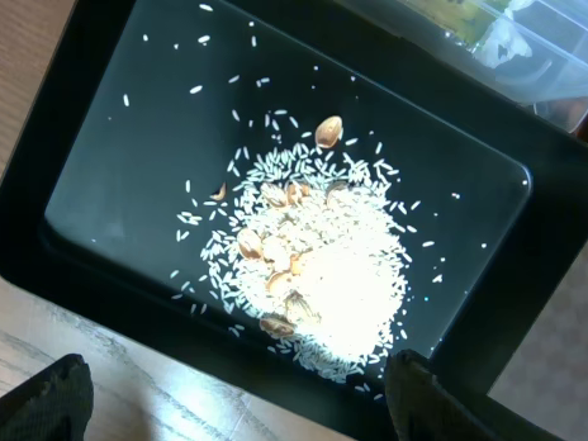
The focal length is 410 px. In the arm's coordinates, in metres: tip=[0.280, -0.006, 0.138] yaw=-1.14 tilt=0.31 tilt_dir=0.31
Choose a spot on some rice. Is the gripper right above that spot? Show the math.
Rice: pixel (333, 271)
Going straight down, the gripper lands at: (223, 249)
Error right in the image ~ 0.066 m
Error up in the image ~ -0.013 m
Image right, in the arm's axes = (cos(yaw), sin(yaw)) = (cos(-1.14), sin(-1.14)) = (0.418, -0.909)
Image up, in the arm's axes = (-sin(yaw), cos(yaw)) = (0.909, 0.418)
Move = error right * image right + error up * image up = 0.066 * (0.418, -0.909) + (-0.013) * (0.909, 0.418) = (0.016, -0.065) m
Goal = tip + move = (0.280, -0.006) + (0.016, -0.065) = (0.296, -0.071) m
Length of the move = sqrt(0.016**2 + (-0.065)**2) = 0.067 m
Lined up (within 0.02 m)? 0.067 >= 0.02, so no
